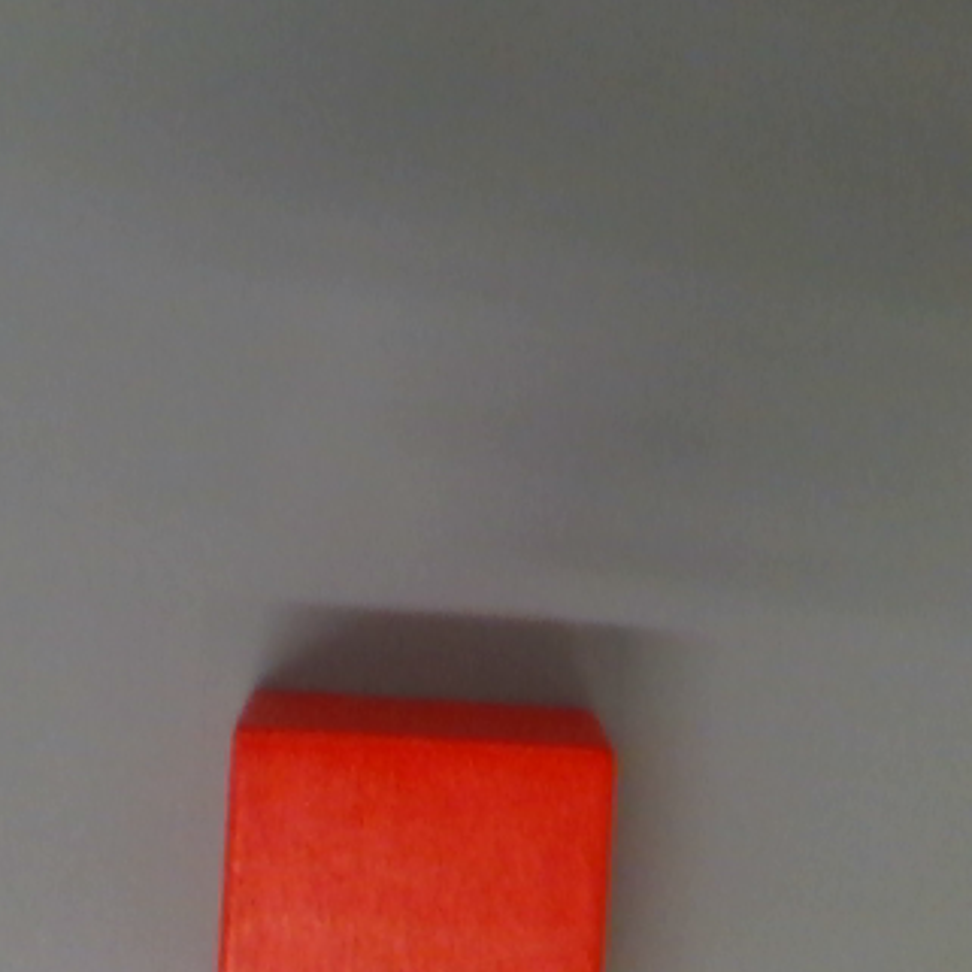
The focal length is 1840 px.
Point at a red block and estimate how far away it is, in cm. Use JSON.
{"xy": [419, 843], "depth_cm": 21.1}
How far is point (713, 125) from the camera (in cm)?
22.5
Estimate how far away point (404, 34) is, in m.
0.224
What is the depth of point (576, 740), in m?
0.214
